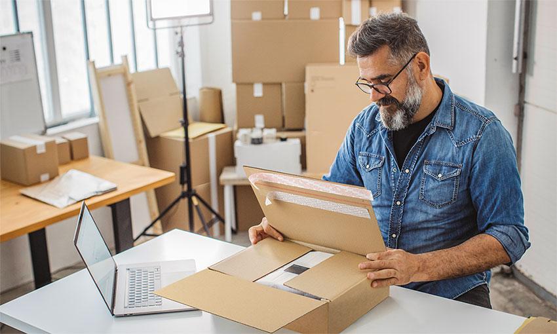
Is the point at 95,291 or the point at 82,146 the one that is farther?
the point at 82,146

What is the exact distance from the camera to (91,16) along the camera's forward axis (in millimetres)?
4027

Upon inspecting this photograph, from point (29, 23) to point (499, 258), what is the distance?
2.94 meters

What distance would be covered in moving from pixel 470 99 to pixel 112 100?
7.00 ft

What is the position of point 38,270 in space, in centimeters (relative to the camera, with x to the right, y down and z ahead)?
(-116, 50, 306)

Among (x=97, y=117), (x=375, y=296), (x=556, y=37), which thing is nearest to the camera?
(x=375, y=296)

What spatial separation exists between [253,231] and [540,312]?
189 cm

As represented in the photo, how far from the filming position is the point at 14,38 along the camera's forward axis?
3213mm

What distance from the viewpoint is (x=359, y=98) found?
390 cm

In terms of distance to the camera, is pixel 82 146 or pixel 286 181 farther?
pixel 82 146

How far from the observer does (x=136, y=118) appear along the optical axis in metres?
4.02

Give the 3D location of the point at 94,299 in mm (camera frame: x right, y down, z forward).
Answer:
(-530, 381, 1816)

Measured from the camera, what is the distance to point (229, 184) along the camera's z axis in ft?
13.2

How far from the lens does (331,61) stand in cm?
407

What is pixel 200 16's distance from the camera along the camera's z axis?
3574 millimetres

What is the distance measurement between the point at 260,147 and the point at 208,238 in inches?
68.9

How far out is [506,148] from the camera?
6.18 feet

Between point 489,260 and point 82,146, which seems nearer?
point 489,260

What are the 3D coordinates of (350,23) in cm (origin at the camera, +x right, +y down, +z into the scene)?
(46, -91, 402)

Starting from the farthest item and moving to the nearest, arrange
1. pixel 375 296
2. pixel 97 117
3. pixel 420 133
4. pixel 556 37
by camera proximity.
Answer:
pixel 97 117 → pixel 556 37 → pixel 420 133 → pixel 375 296

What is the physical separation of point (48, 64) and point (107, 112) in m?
0.44

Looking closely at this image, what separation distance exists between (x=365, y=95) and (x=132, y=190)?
1.62m

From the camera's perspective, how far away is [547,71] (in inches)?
121
